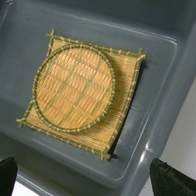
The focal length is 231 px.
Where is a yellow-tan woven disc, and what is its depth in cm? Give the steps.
Location: (74, 88)
Opposite edges: (74, 44), (74, 132)
Size in the image = 132 - 44 = 88 px
True size ≈ 17.4 cm
Depth = focal length · true size / size in the image = 231 · 17.4 / 88 = 45.7 cm
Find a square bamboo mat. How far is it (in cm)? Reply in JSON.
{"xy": [126, 102], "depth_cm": 43.8}
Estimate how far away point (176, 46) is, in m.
0.42
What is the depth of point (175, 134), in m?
0.42
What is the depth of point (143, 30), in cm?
44.3
